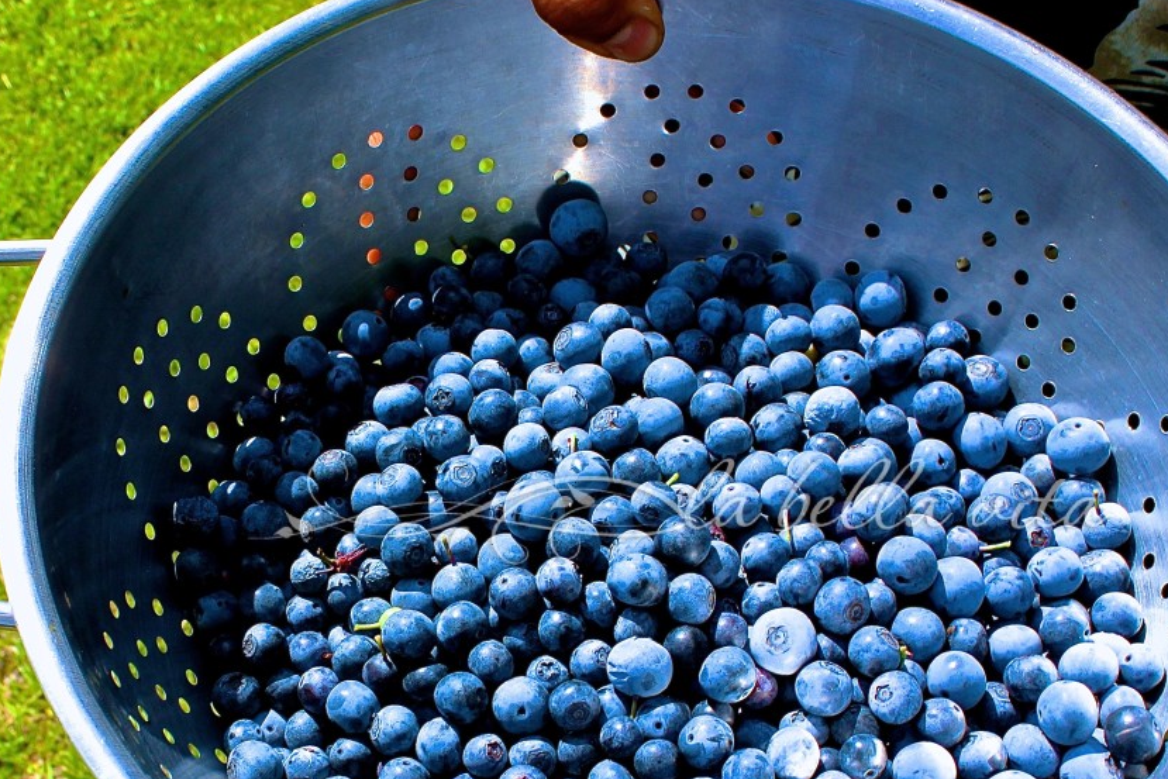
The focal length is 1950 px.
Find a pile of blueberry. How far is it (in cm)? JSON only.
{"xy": [671, 628], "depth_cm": 42.9}
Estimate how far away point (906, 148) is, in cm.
45.4
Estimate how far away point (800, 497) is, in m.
0.45
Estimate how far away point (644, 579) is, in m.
0.42
